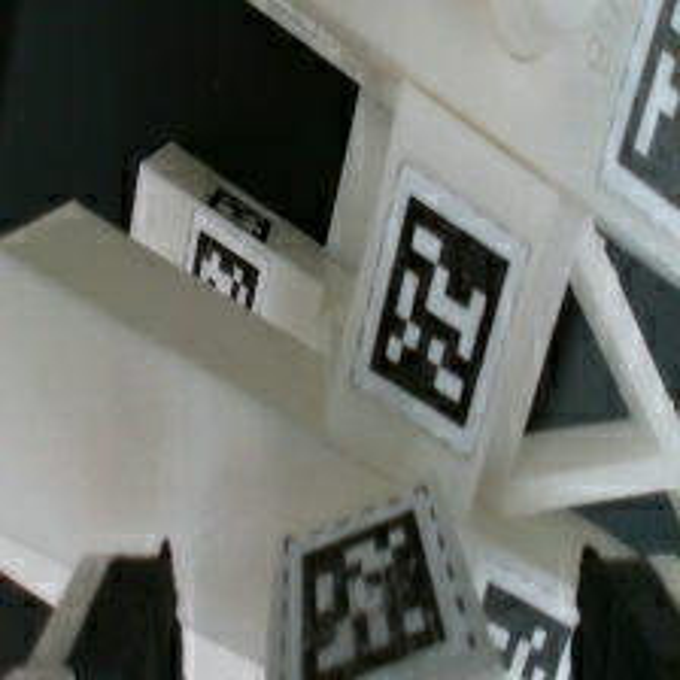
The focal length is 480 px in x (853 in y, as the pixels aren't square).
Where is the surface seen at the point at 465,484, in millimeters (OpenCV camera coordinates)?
(23, 16, 93)

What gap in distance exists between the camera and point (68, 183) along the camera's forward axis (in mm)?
178

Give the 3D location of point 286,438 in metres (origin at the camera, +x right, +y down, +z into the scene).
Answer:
(-0.011, 0.011, 0.088)

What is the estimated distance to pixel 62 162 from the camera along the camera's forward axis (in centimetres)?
17.7

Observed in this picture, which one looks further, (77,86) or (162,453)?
(77,86)

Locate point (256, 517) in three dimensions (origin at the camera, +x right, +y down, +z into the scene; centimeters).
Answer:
(-1.6, 1.9, 8.9)

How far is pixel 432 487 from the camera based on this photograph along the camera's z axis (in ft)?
0.275

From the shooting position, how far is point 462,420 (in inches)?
3.58

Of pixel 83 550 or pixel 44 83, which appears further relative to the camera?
pixel 44 83

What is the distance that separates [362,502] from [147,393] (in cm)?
4.0

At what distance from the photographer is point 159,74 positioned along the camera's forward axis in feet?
0.568

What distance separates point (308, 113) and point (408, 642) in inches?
5.28

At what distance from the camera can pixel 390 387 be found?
8.9 cm

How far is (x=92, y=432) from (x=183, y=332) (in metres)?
0.018

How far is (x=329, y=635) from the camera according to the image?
69 mm

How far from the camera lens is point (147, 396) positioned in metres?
0.085

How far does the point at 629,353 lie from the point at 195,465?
0.087m

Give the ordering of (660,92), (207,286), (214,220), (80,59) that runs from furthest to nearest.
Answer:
(80,59) > (214,220) > (207,286) > (660,92)

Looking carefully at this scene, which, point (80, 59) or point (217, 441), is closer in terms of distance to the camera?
point (217, 441)

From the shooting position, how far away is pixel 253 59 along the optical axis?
0.174m

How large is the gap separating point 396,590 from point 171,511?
0.043 meters

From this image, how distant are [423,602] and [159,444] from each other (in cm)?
4.9

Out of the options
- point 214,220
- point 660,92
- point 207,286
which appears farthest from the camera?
point 214,220
